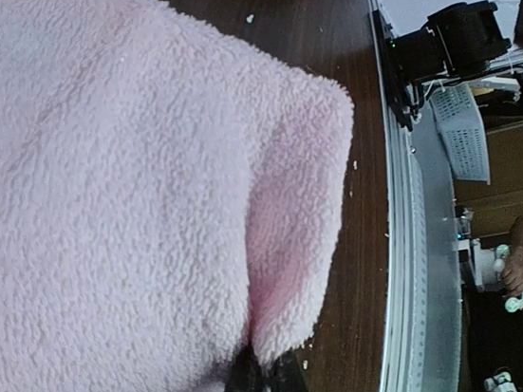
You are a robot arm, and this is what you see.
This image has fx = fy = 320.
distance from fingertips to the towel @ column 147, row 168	6.9 cm
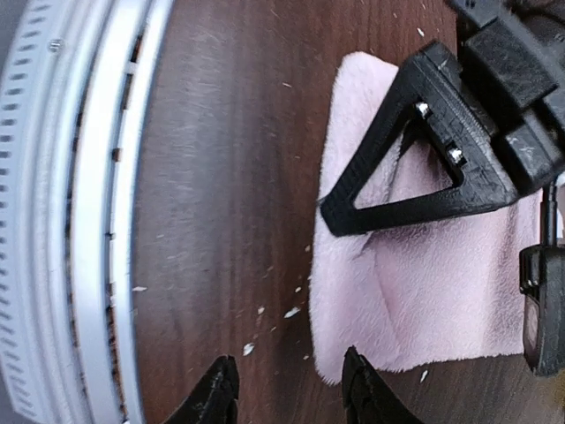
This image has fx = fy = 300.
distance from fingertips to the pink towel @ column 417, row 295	9.2 cm
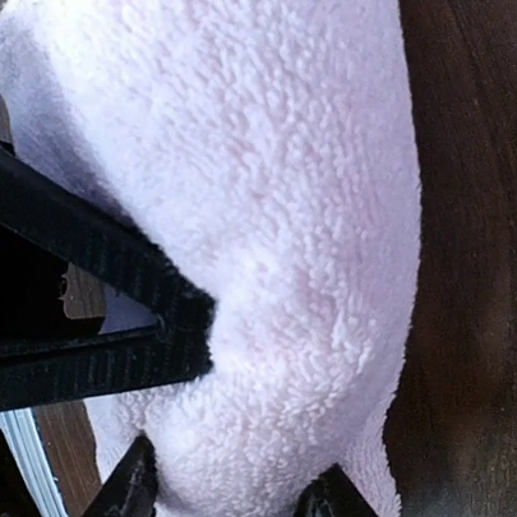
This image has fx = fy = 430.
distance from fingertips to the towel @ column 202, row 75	8.3 cm
